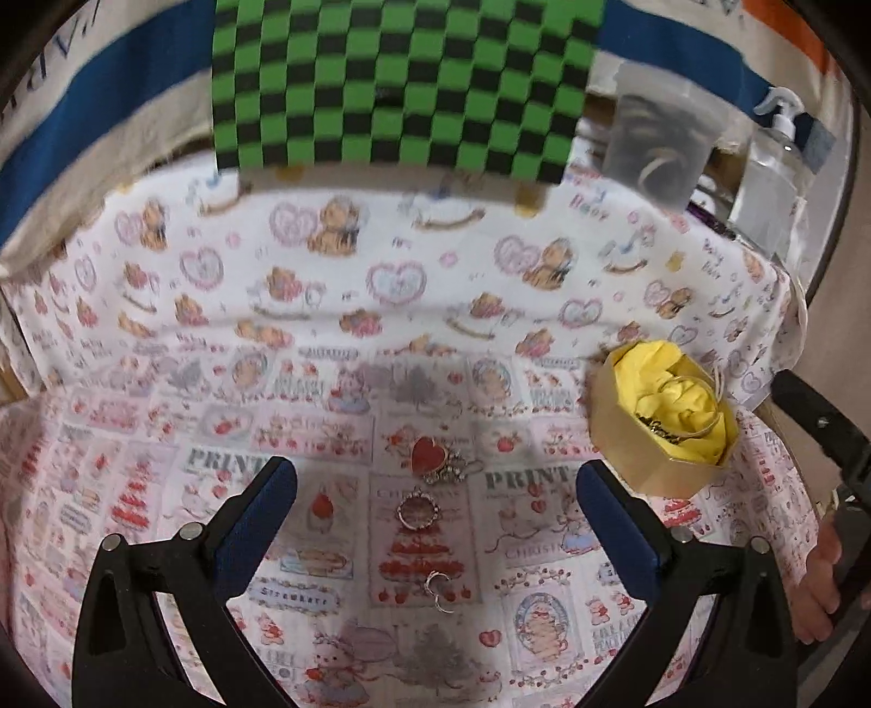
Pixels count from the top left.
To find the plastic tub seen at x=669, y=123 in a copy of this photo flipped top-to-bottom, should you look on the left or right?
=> Right.
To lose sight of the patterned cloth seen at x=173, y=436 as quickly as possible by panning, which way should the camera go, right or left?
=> Right.
